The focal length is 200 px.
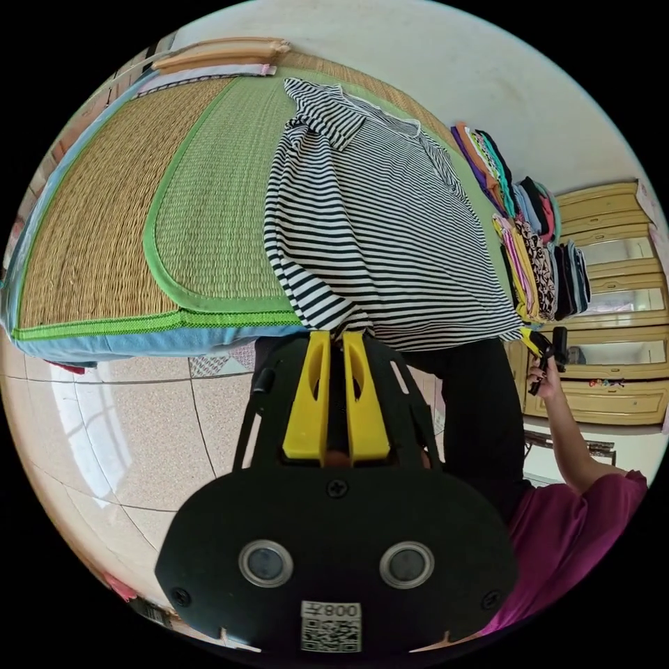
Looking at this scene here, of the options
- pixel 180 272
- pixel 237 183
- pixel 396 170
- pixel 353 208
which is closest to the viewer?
pixel 180 272

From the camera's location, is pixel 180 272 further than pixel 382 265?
No

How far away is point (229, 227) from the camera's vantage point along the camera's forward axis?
0.23m

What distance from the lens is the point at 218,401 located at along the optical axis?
884mm

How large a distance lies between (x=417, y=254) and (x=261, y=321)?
35.9cm

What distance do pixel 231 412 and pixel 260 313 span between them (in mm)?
914

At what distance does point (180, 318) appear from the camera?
20.0cm

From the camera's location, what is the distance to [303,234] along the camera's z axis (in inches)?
10.93

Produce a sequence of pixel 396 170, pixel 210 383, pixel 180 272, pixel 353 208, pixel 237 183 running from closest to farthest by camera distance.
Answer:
pixel 180 272
pixel 237 183
pixel 353 208
pixel 396 170
pixel 210 383

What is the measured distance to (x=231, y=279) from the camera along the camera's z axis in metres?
0.23

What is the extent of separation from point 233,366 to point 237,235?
2.795ft

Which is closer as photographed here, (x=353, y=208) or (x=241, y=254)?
(x=241, y=254)

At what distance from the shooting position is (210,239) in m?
0.22

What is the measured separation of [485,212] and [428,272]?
2.849ft

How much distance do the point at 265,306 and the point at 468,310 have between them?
1.699 feet

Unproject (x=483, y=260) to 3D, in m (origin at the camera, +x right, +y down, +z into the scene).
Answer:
(0.550, -0.295, 0.574)

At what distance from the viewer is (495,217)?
77.2cm

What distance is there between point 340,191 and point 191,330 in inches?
13.91

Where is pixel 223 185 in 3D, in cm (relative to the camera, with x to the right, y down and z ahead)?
(-18.7, -25.2, 22.7)

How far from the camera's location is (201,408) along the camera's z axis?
0.84m

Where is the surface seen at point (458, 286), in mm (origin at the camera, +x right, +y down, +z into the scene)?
(331, -142, 461)

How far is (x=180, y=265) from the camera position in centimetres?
19.9

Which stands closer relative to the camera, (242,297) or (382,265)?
(242,297)
